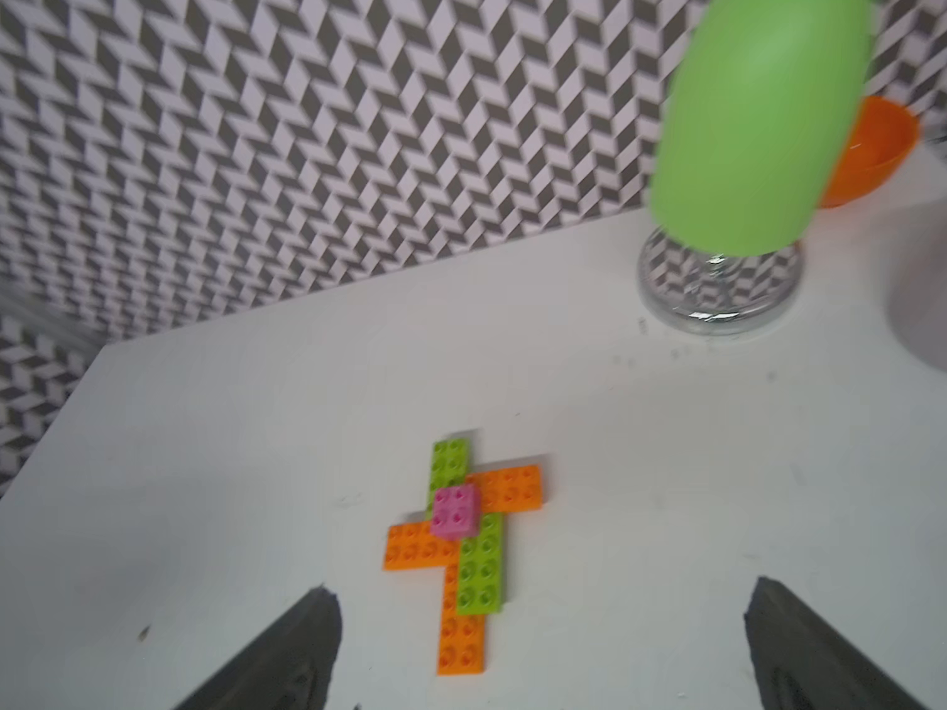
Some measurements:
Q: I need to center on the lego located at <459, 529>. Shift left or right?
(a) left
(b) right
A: a
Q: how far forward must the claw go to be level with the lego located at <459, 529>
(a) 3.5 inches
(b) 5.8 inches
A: b
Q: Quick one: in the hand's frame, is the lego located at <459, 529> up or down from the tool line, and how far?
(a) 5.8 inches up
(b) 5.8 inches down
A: b
